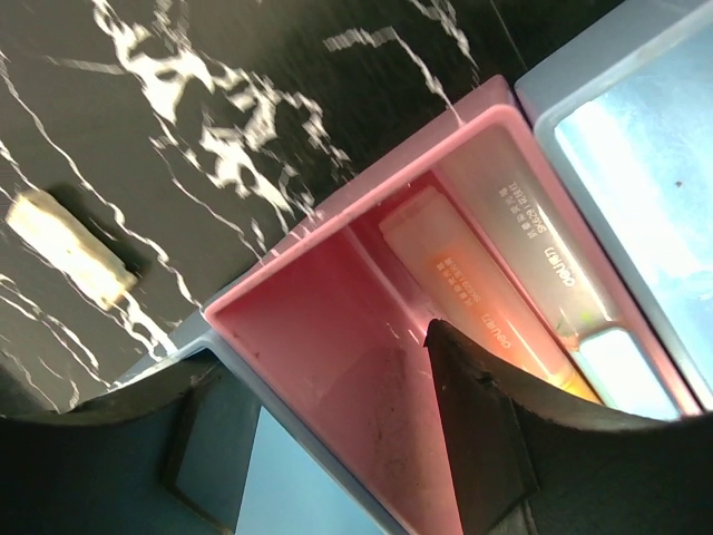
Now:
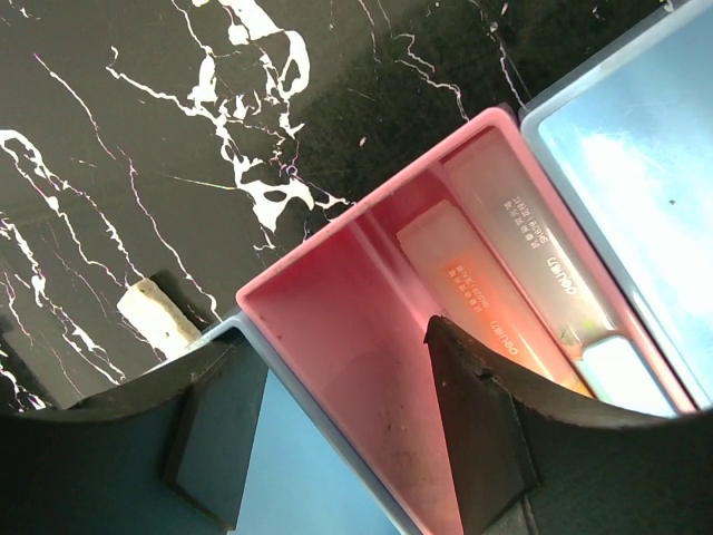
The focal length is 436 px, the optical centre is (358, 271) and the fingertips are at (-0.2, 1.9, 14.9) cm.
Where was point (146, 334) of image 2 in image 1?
[48, 255]
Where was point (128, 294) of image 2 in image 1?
[18, 207]
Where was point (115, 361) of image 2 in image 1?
[25, 292]
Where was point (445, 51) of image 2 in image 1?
out of view
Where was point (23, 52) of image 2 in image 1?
out of view
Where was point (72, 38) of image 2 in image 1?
out of view
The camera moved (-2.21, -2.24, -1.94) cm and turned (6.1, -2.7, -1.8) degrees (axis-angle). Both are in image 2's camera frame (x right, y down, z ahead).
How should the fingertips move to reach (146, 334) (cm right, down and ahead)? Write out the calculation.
Match in image 1: (48, 255)
Lens distortion: small
Corrected for the turn = (48, 255) rotated by (-6.1, 2.7, 1.8) degrees = (78, 292)
Disparity in x = 78 - 146 = -68 px
Pixels from centre = 78 - 358 = -280 px
Depth = (focal length * move right - pixels from centre * move ahead) / disparity = (436 * (-2.21) - (-280) * (-1.94)) / (-68) = (-963.56 - 543.2) / (-68) = -1506.76 / (-68) = 22.2 cm
Right of the camera = (x - centre x) * depth / focal length = (146 - 358) * 22.2 / 436 = -10.8 cm
Down from the camera = (y - centre y) * depth / focal length = (334 - 271) * 22.2 / 436 = 3.2 cm
From the fingertips = (right, down, depth) - fingertips = (-10.8, 3.2, 22.2) - (-0.2, 1.9, 14.9) = (-10.6, 1.3, 7.3) cm
If I closed now, would that point be between the fingertips? no
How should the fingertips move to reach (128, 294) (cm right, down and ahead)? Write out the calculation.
Match in image 1: (18, 207)
Lens distortion: small
Corrected for the turn = (18, 207) rotated by (-6.1, 2.7, 1.8) degrees = (55, 245)
Disparity in x = 55 - 128 = -73 px
Pixels from centre = 55 - 358 = -303 px
Depth = (focal length * move right - pixels from centre * move ahead) / disparity = (436 * (-2.21) - (-303) * (-1.94)) / (-73) = (-963.56 - 587.82) / (-73) = -1551.38 / (-73) = 21.3 cm
Right of the camera = (x - centre x) * depth / focal length = (128 - 358) * 21.3 / 436 = -11.2 cm
Down from the camera = (y - centre y) * depth / focal length = (294 - 271) * 21.3 / 436 = 1.1 cm
From the fingertips = (right, down, depth) - fingertips = (-11.2, 1.1, 21.3) - (-0.2, 1.9, 14.9) = (-11.0, -0.8, 6.4) cm
If I closed now, would that point be between the fingertips? no
